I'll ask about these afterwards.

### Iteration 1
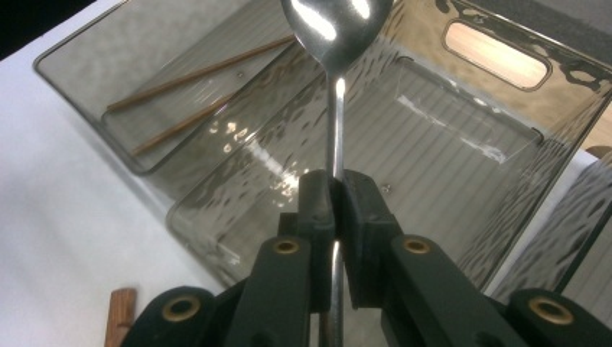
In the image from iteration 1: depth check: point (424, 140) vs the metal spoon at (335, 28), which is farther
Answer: point (424, 140)
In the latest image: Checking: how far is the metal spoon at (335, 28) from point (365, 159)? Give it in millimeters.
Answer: ~195 mm

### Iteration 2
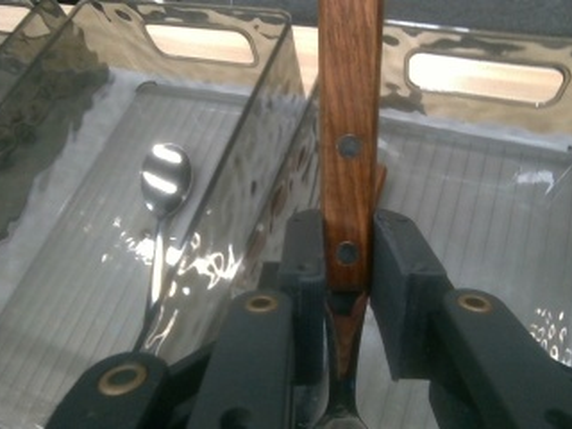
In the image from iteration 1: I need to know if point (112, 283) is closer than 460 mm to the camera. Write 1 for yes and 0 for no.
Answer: 1
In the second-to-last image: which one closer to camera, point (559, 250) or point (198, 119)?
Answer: point (559, 250)
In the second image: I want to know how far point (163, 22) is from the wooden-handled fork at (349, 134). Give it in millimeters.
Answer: ~238 mm
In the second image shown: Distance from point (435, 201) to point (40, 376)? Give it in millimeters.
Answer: ~260 mm
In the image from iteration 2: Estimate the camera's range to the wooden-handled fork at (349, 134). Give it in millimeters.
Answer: ~80 mm
